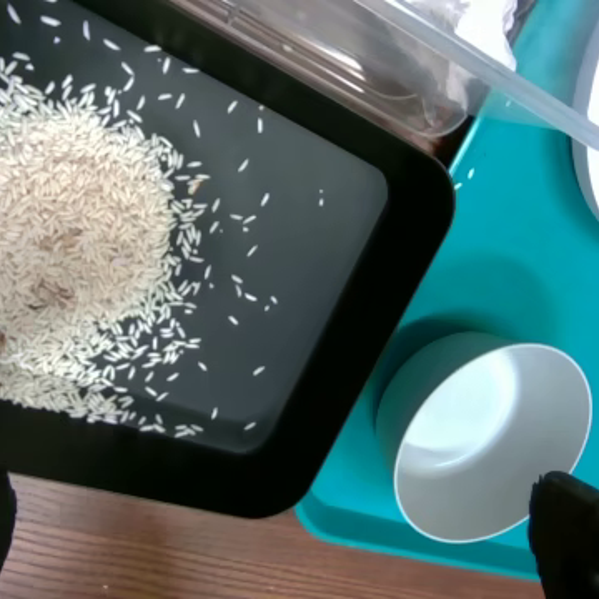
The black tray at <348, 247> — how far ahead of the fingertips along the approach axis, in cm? 18.5 cm
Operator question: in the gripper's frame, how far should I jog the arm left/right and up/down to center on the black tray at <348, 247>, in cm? 3.7 cm to the right and 2.3 cm down
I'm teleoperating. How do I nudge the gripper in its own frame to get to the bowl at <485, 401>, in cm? 12.7 cm to the right, 12.7 cm down and 19.6 cm forward
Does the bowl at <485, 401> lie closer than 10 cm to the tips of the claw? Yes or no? no
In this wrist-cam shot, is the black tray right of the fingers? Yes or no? yes
